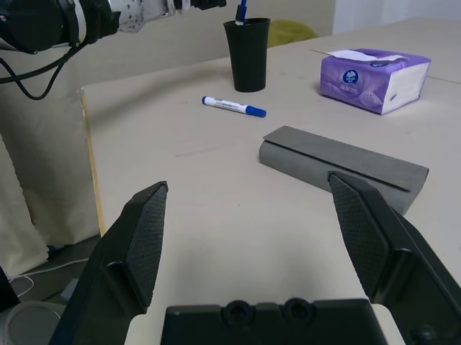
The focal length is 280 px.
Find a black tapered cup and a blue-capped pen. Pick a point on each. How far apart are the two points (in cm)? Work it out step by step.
Black tapered cup: at (247, 39), depth ≈ 47.1 cm
Blue-capped pen: at (209, 100), depth ≈ 48.7 cm
Offset across the image ≈ 11.9 cm
Depth offset = 48.7 - 47.1 = 1.6 cm
Total distance = √(offset across the image² + depth offset²) = √(11.9² + 1.6²) = 12.0 cm
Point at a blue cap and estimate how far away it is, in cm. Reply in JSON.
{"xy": [255, 111], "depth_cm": 43.7}
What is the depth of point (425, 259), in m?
0.074
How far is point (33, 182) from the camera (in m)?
1.050
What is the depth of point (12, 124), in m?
0.933
